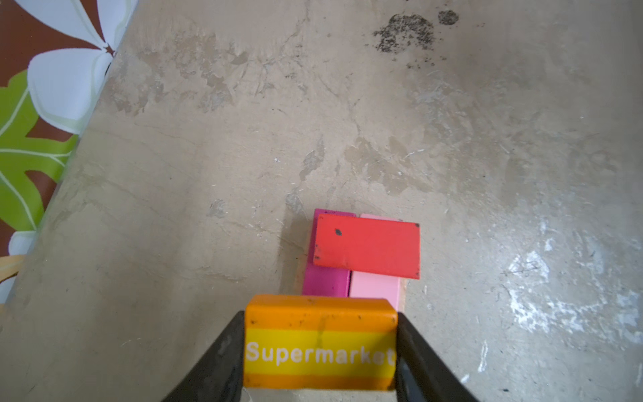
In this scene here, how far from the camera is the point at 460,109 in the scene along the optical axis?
0.19m

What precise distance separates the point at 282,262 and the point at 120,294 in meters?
0.14

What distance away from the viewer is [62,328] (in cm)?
19.1

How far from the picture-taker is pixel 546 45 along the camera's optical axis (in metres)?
0.20

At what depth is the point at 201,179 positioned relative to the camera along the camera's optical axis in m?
0.21

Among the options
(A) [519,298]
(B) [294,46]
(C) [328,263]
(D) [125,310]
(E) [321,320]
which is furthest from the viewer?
(B) [294,46]

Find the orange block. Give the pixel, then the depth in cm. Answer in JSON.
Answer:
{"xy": [320, 347], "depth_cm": 8.2}

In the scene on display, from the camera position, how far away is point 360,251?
0.13 meters

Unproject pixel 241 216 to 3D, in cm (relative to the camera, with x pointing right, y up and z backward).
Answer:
(-6.7, -1.5, -19.5)

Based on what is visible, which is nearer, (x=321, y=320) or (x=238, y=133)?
(x=321, y=320)

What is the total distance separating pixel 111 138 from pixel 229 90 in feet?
0.44

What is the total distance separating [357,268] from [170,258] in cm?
16.3

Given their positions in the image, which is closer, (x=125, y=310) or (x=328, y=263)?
(x=328, y=263)

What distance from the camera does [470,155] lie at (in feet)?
0.59

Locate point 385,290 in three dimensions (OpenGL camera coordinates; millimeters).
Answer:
(40, -52, -137)

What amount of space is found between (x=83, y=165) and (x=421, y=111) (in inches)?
13.33

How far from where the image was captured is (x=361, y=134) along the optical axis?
19.9cm

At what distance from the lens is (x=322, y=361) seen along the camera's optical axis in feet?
0.27
